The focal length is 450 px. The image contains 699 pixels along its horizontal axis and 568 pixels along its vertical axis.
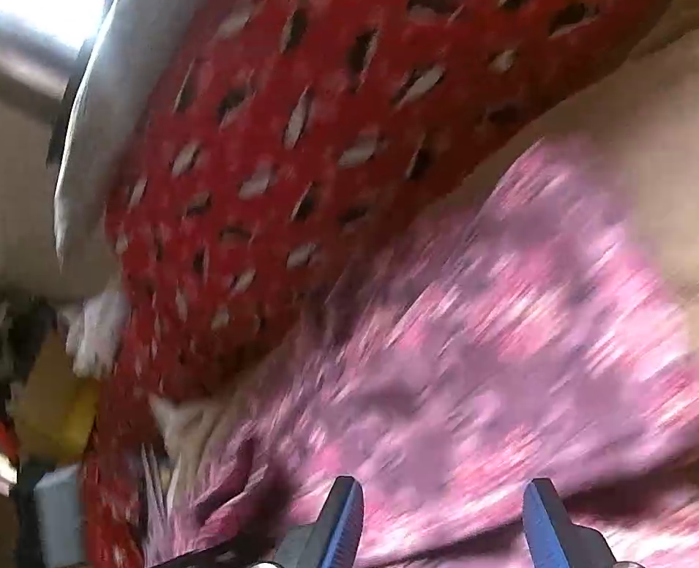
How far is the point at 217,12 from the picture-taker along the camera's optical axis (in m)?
0.334

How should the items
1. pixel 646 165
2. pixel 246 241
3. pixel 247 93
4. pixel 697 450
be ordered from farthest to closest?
pixel 246 241 → pixel 247 93 → pixel 646 165 → pixel 697 450

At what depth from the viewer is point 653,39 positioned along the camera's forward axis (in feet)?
0.788

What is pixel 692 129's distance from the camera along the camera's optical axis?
0.577 ft

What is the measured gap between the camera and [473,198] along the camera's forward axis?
318 mm

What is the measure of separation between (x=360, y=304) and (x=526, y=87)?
0.233m

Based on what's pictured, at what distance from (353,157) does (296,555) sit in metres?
0.380

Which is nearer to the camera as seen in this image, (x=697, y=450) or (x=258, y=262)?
(x=697, y=450)

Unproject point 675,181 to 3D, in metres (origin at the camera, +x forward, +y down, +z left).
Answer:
(0.172, -0.058, -0.151)

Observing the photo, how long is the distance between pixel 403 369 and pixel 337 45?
0.888ft

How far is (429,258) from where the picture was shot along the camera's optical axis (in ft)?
1.001

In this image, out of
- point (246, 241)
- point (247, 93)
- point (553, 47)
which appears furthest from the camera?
point (246, 241)

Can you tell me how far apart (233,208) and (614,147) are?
1.226 ft

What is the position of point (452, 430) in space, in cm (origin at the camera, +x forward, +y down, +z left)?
(21.0, 7.2, -5.0)

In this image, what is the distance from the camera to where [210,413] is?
2.158 feet

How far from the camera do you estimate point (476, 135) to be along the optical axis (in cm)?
38.3

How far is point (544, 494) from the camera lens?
0.095m

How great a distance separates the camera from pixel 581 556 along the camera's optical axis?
6.9 centimetres

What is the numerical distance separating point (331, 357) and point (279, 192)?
19.1cm

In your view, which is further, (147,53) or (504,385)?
(147,53)

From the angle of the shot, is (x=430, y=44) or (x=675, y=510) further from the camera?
(x=430, y=44)

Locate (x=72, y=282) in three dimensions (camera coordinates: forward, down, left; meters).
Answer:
(0.846, -0.034, 0.604)

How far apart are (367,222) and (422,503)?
0.320 meters
